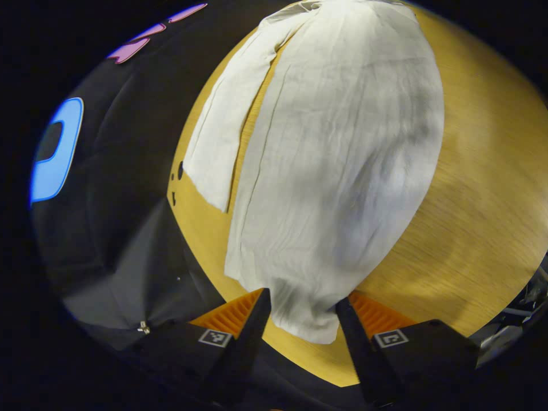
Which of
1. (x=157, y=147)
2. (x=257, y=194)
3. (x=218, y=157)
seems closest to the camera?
(x=257, y=194)

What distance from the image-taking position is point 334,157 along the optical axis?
0.119 meters

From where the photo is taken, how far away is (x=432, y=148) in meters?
0.070

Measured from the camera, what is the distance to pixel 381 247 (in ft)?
0.313

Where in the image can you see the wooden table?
(487, 188)

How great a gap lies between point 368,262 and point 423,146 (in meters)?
0.089

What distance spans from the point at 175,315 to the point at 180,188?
0.476 metres

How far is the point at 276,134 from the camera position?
166 mm

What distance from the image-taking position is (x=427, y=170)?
0.241 feet

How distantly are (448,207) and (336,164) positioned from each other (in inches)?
3.19

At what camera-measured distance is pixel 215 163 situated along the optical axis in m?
0.271

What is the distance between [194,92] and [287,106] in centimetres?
48.4

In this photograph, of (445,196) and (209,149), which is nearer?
(445,196)

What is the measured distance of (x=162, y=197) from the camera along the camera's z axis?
1.842ft

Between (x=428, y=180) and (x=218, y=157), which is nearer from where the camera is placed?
(x=428, y=180)

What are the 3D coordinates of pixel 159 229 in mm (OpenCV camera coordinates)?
(-404, 90, 545)

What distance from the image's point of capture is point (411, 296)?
7.8 centimetres

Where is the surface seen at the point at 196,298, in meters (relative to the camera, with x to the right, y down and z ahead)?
(-0.288, 0.361, 0.530)
